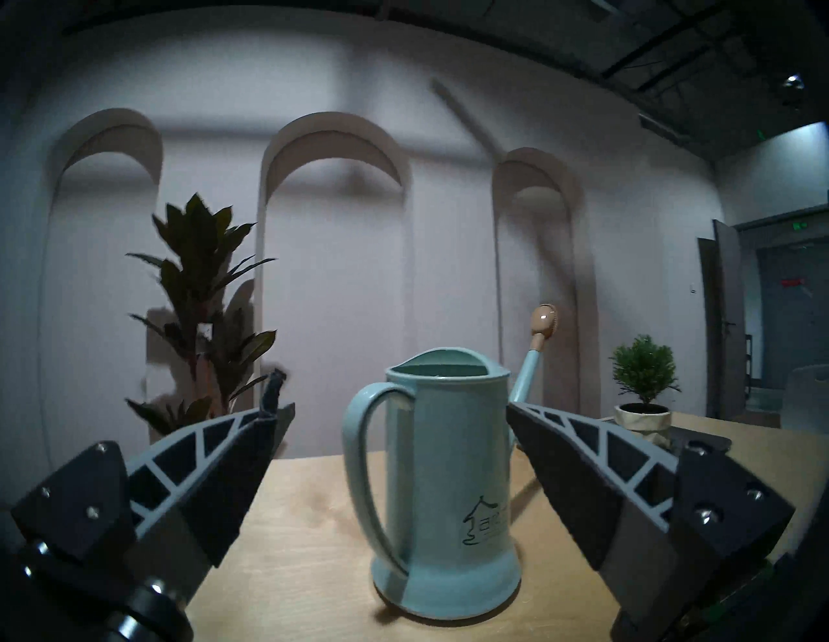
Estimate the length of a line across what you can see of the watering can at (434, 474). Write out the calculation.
Actual size: about 23.0 cm
Endpoints: (415, 614), (453, 347)
Apparent size = sqrt((453 - 415)^2 + (614 - 347)^2) = 270 px
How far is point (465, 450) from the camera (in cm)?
23.3
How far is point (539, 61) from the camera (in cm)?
206.9
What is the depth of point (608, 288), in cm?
205.2
